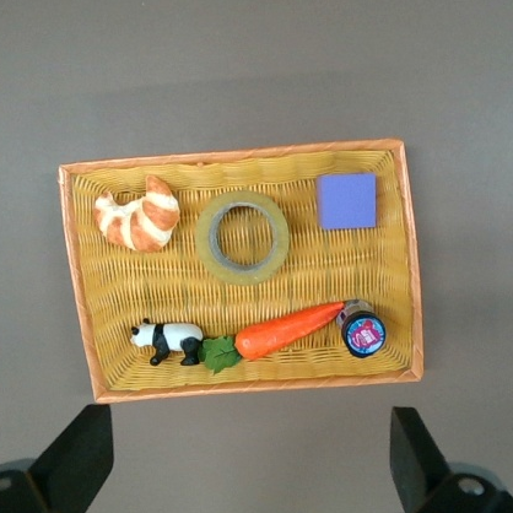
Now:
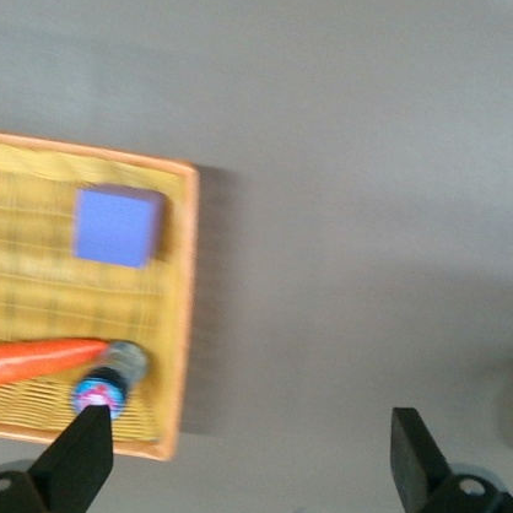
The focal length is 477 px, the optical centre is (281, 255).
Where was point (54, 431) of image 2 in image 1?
[324, 377]
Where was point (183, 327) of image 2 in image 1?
[415, 265]
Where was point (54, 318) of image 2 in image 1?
[293, 295]
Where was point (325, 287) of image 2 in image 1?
[501, 222]
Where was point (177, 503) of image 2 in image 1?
hidden
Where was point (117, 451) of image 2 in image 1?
[379, 380]
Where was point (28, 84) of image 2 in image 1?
[247, 118]
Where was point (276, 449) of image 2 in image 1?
[488, 369]
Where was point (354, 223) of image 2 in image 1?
[512, 166]
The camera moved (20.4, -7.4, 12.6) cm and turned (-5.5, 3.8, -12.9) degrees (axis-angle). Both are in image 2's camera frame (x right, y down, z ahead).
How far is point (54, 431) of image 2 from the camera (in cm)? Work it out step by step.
Same point in image 1: (324, 377)
Lens distortion: small
With the camera's turn undone = (324, 377) rotated by (5.5, -3.8, 12.9) degrees = (269, 332)
Disparity in x = 269 - 54 = 215 px
Pixels from centre = 269 - 281 = -12 px
Depth = (focal length × move right - pixels from centre × move ahead) / disparity = (477 × 20.4 - (-12) × 12.6) / 215 = (9730.8 - (-151.2)) / 215 = 9882 / 215 = 46.0 cm
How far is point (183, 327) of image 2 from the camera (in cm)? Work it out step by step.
Same point in image 1: (415, 265)
Lens distortion: small
With the camera's turn undone = (415, 265) rotated by (5.5, -3.8, 12.9) degrees = (381, 245)
Disparity in x = 381 - 183 = 198 px
Pixels from centre = 381 - 281 = 100 px
Depth = (focal length × move right - pixels from centre × move ahead) / disparity = (477 × 20.4 - 100 × 12.6) / 198 = (9730.8 - 1260) / 198 = 8470.8 / 198 = 42.8 cm
